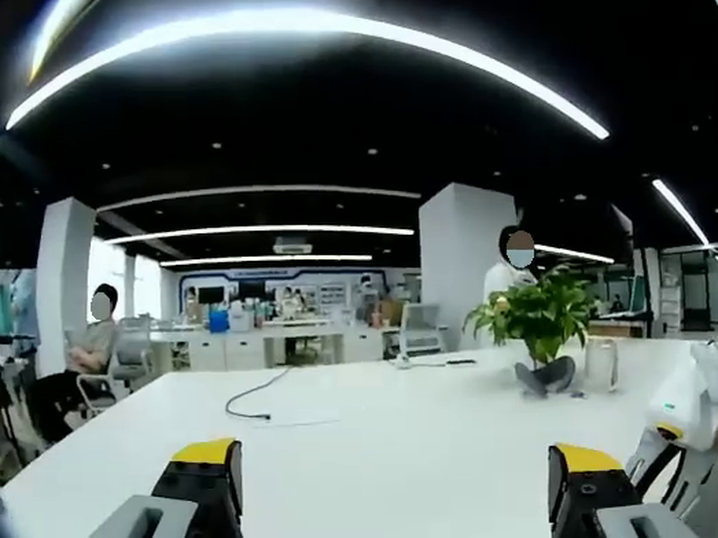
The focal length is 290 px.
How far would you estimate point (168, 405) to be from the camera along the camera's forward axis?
590mm

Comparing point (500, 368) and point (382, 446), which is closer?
point (382, 446)

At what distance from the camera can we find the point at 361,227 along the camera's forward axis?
201.11 inches

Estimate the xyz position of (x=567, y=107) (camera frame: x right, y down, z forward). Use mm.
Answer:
(1583, -1385, 1623)

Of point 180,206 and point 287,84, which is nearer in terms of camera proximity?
point 287,84

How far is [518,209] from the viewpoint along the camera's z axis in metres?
3.76

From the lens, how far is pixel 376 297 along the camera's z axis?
11.788ft

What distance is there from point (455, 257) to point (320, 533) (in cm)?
334.2

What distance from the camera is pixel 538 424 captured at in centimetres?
40.8

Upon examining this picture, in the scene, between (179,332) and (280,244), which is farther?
(280,244)

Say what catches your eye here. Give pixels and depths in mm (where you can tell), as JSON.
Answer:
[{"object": "dark cable", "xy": [258, 416]}, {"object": "white desk", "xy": [398, 428], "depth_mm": 493}, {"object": "potted plant", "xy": [542, 319], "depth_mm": 636}, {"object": "clear jug", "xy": [601, 363]}]

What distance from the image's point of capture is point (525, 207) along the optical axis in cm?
378.1

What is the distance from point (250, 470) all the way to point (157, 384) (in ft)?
2.28

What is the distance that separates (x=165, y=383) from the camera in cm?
79.8

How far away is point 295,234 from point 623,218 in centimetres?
481.0

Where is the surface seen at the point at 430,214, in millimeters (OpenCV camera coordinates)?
(980, -772, 3941)

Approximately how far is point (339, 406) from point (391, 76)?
2192 millimetres

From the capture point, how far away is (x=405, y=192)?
3.92 metres
